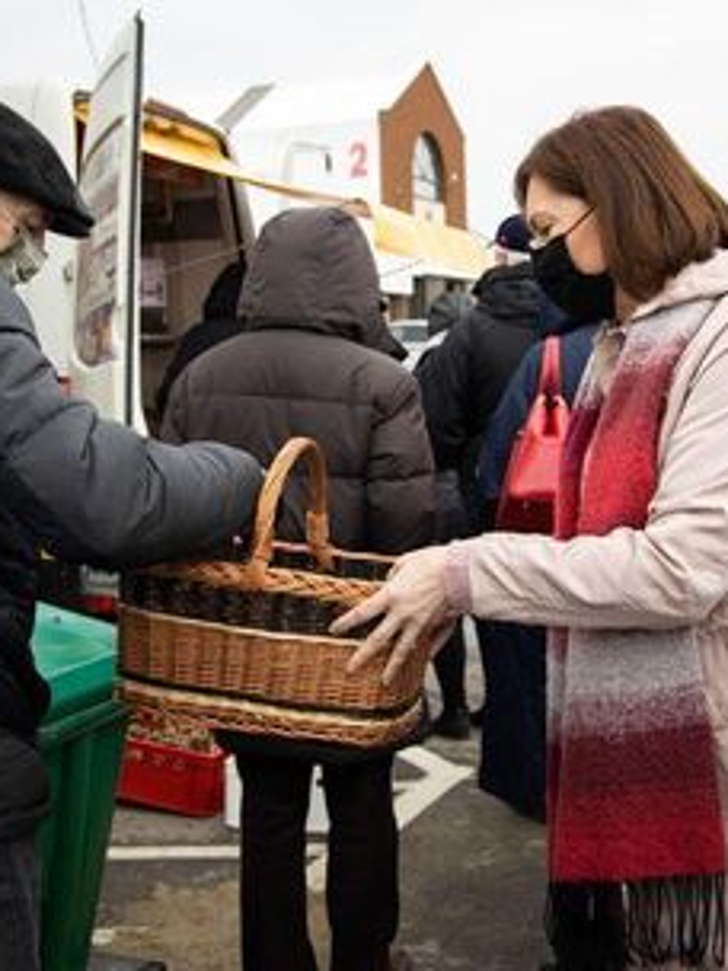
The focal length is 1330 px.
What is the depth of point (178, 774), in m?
4.684
